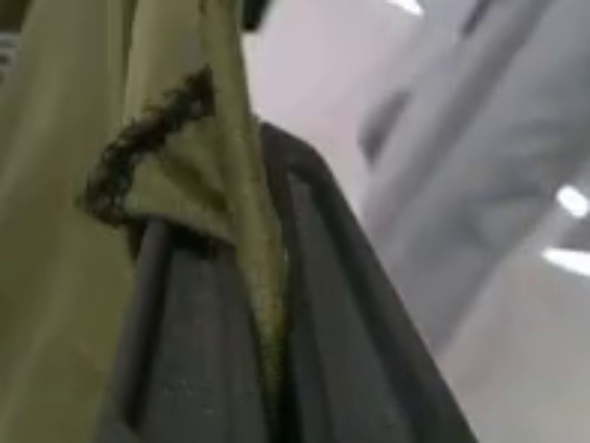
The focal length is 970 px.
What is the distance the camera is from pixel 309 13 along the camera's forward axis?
170.2 cm

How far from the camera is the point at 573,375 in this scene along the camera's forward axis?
1396 mm

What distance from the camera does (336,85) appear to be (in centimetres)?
160.9

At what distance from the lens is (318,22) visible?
1690 millimetres

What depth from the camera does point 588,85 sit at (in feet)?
1.366

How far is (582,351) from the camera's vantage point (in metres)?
1.427

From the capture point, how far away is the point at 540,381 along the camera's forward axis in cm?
137.4
